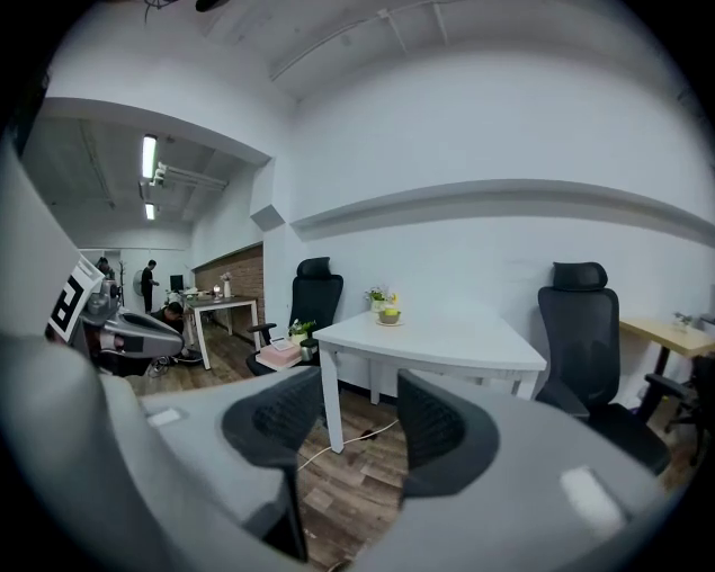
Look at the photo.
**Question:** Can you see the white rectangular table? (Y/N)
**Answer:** Y.

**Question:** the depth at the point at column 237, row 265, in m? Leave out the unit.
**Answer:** 2.43

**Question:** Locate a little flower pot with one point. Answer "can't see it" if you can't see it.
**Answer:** column 375, row 298

